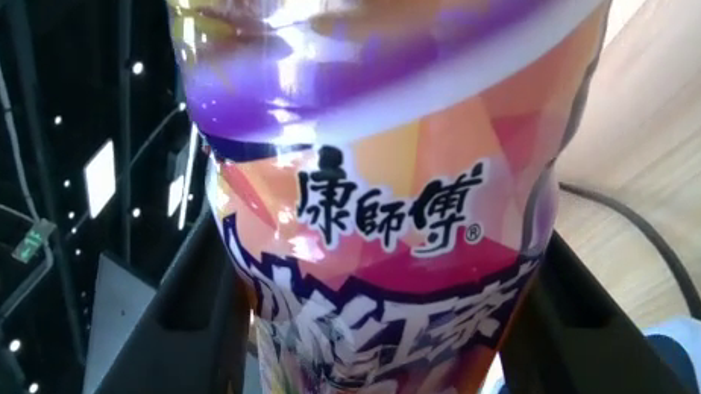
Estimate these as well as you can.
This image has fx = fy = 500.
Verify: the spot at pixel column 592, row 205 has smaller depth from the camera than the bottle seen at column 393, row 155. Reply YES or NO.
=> NO
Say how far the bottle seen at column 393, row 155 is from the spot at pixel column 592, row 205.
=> approximately 32.2 cm
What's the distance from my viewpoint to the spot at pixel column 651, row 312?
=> approximately 24.9 cm
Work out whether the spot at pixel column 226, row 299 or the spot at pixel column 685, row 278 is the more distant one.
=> the spot at pixel column 685, row 278
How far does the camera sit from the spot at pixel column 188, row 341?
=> approximately 7.8 cm
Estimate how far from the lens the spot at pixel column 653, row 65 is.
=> approximately 34.8 cm
